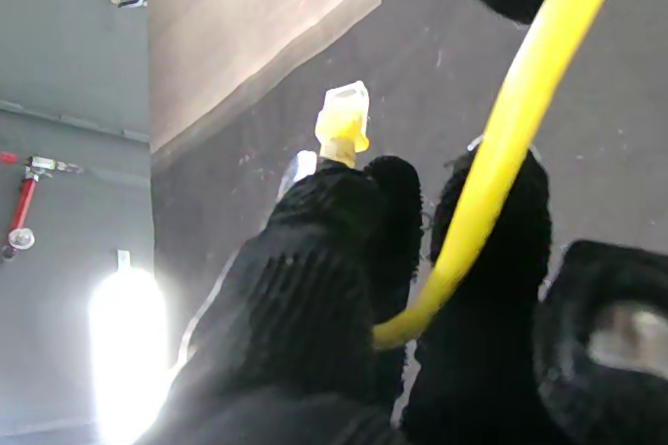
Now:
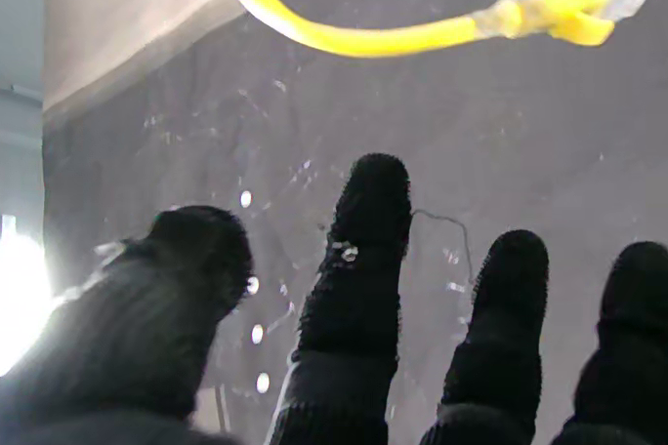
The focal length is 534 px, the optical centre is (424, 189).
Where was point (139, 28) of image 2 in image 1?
[231, 70]
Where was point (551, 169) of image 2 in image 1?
[662, 188]
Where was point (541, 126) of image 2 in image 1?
[647, 142]
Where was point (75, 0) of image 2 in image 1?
[174, 49]
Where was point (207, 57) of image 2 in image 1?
[295, 93]
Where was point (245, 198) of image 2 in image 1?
hidden
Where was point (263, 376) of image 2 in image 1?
hidden
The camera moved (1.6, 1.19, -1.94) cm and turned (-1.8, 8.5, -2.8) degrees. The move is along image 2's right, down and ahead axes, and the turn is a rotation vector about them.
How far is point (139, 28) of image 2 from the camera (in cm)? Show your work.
Match in image 1: (231, 70)
Lens distortion: small
Without the rotation = (231, 70) rotated by (1.8, -8.5, 2.8) degrees = (141, 31)
Parallax in y = 31 − 28 = 3 px, too small to triangulate
Estimated depth ≈ 89.2 cm
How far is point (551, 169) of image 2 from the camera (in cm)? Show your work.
Match in image 1: (662, 188)
Lens distortion: small
Without the rotation = (662, 188) rotated by (1.8, -8.5, 2.8) degrees = (573, 181)
Parallax in x = 573 − 551 = 22 px
Pixels from centre = 573 − 424 = 149 px
Depth = (focal length × move right − pixels from centre × move ahead) / parallax = (534 × 1.6 − 149 × (-1.94)) / 22 = (854.4 − (-289.06)) / 22 = 1143.46 / 22 = 52.0 cm
